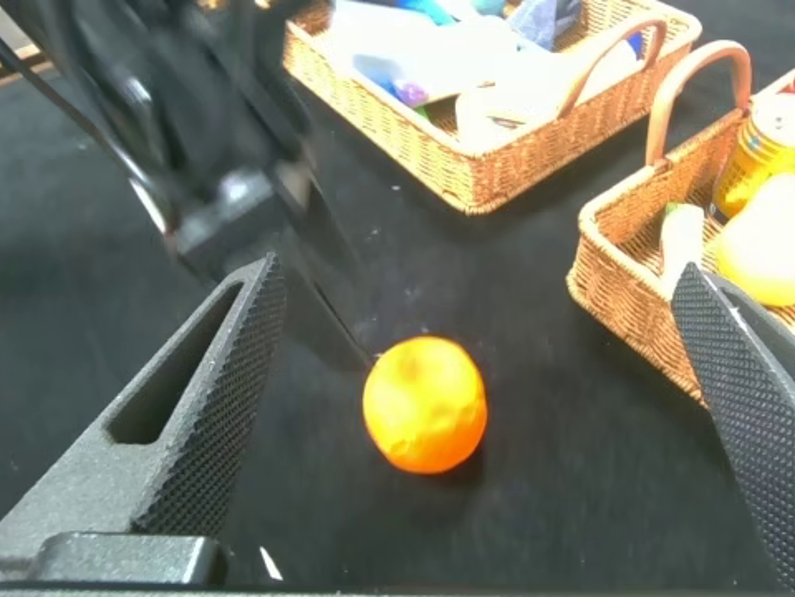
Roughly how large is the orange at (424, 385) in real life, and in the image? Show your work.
Physical size ≈ 7.6 cm
Edge pixels: (424, 337), (424, 473)
Apparent size = 473 − 337 = 136 px
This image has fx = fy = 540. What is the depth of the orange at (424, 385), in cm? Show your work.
Distance from the camera = focal length × physical size / apparent size = 540 × 7.6 / 136 = 30.2 cm
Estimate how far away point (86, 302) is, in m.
0.432
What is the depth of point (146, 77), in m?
0.207
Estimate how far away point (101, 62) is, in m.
0.201
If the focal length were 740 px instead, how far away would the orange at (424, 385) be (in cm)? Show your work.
Distance from the camera = focal length × physical size / apparent size = 740 × 7.6 / 136 = 41.4 cm
